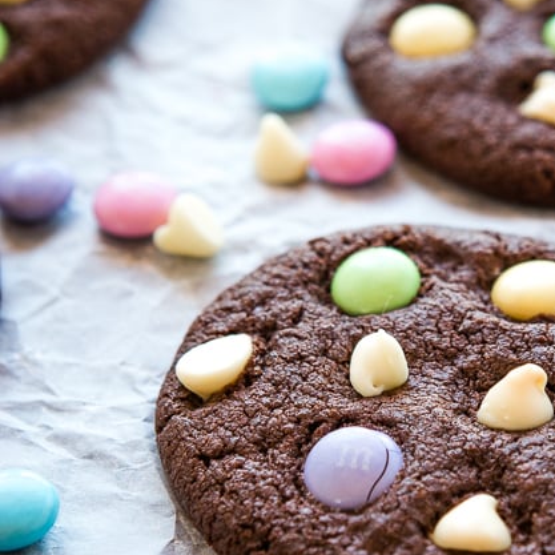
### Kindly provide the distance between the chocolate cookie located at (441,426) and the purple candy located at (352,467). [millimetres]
14 millimetres

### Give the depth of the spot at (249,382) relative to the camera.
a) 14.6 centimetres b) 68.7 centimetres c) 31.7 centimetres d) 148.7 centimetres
c

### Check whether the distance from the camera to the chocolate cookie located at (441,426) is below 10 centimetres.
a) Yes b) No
b

